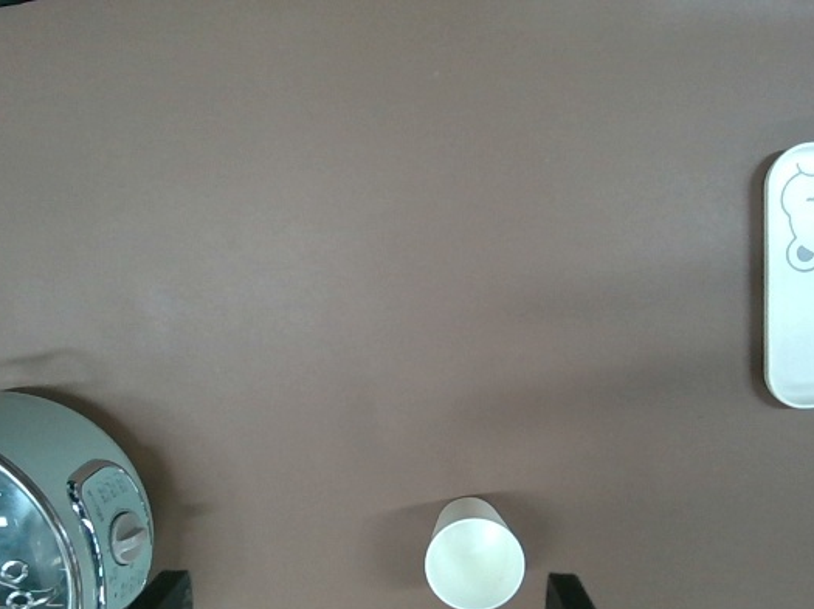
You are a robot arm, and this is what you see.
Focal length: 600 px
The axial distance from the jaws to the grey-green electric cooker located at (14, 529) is 31cm.
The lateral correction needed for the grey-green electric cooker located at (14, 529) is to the left.
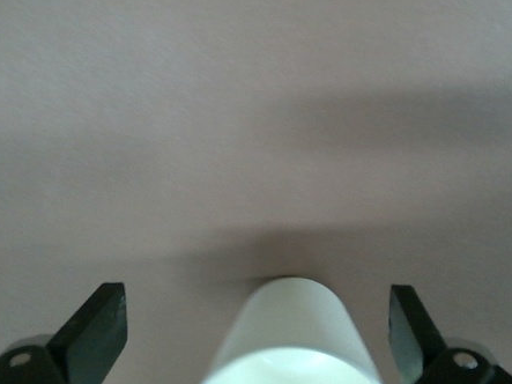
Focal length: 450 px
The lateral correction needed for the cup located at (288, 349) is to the right.
